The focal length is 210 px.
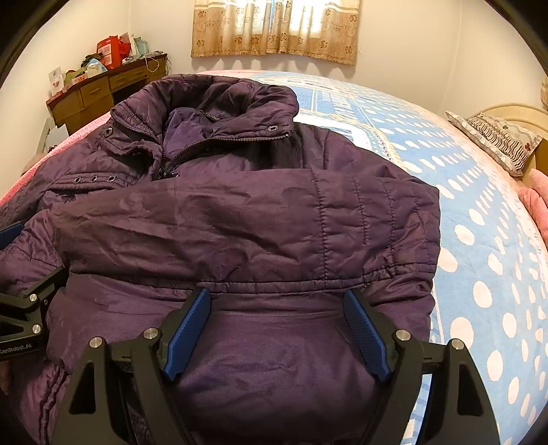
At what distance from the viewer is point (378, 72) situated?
1.271 metres

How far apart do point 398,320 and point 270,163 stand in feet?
0.490

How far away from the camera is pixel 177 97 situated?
237 millimetres

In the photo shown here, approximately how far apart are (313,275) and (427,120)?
2.687 feet

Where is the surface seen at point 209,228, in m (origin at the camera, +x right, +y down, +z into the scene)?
(-0.034, -0.003, 0.106)

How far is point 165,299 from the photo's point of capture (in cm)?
10.2

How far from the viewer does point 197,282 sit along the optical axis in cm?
10.5

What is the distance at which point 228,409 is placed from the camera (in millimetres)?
63

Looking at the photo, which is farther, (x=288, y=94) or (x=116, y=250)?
(x=288, y=94)

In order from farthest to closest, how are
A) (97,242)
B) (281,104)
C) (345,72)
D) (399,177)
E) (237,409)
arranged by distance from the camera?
(345,72)
(281,104)
(399,177)
(97,242)
(237,409)

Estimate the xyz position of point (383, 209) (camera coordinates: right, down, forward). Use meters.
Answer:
(0.061, -0.014, 0.109)

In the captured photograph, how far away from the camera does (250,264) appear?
4.07 inches

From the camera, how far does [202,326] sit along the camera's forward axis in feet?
0.303

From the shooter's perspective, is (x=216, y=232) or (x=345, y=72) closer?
(x=216, y=232)

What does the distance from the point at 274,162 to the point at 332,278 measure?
11.2 centimetres

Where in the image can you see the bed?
(479, 239)

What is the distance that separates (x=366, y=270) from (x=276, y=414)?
0.084 metres

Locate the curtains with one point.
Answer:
(274, 30)

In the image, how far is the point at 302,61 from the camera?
135.4 cm
